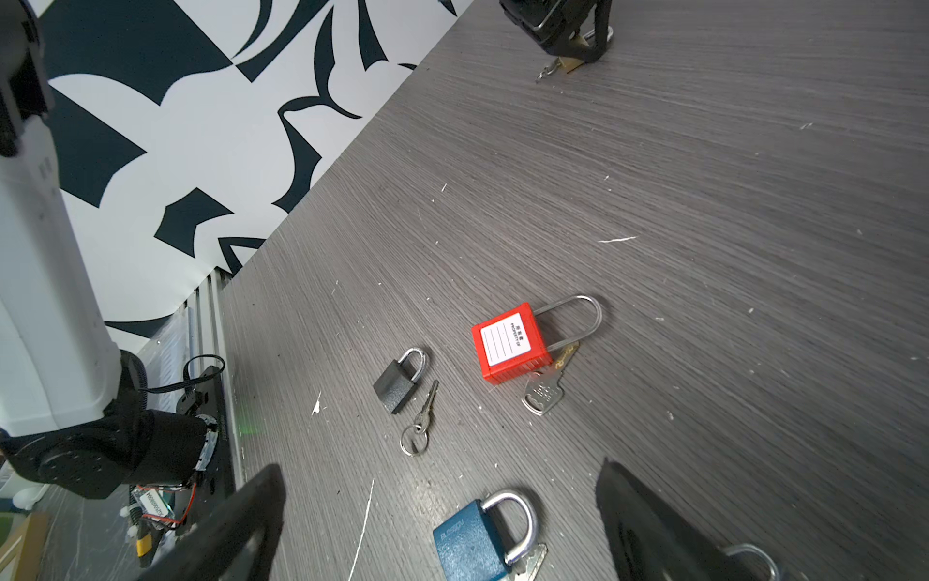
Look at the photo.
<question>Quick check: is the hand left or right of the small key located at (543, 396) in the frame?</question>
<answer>left</answer>
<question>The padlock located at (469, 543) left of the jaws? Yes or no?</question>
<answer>no</answer>
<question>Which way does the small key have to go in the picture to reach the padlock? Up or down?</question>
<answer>down</answer>
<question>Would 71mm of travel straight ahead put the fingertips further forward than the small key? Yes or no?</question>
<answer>no</answer>
